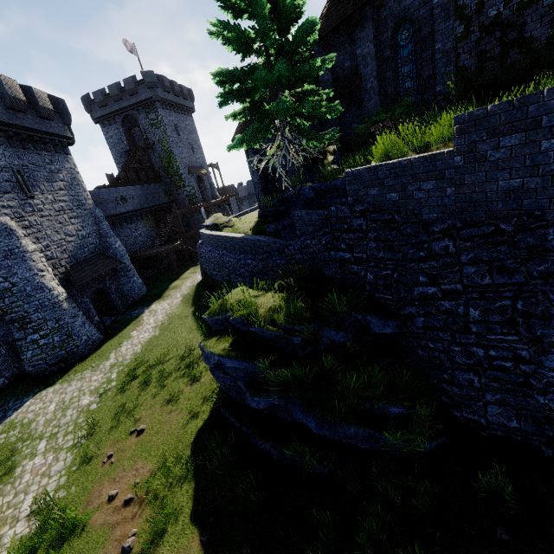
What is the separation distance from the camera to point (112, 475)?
899 cm

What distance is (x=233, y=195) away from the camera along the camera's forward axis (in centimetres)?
4947

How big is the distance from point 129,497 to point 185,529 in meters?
2.23

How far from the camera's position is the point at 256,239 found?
14.4m

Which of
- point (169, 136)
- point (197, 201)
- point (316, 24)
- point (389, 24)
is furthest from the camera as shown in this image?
point (197, 201)

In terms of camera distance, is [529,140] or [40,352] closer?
[529,140]

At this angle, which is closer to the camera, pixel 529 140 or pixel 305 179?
pixel 529 140

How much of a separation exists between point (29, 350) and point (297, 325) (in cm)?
1758

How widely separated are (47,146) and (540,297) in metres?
27.8

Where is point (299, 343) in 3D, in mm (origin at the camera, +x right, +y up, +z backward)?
(629, -1886, -7891)

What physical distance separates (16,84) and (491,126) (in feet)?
83.9

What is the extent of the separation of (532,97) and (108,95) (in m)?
47.0

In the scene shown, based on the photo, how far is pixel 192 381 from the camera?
12609 millimetres

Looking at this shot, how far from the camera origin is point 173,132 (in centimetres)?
3922

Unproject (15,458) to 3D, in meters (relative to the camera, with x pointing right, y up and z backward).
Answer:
(-10.15, -7.03, -10.74)

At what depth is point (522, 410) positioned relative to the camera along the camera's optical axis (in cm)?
563

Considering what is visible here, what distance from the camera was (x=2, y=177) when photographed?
16.0 meters

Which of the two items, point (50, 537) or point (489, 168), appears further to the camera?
point (50, 537)

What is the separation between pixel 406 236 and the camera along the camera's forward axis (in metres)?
7.09

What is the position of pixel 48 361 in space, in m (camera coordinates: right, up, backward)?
(-13.69, -5.05, -16.56)

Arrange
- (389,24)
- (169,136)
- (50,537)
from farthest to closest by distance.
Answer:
(169,136) > (389,24) > (50,537)

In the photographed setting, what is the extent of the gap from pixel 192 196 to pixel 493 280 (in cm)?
4163

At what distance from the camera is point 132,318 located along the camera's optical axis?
71.2 ft
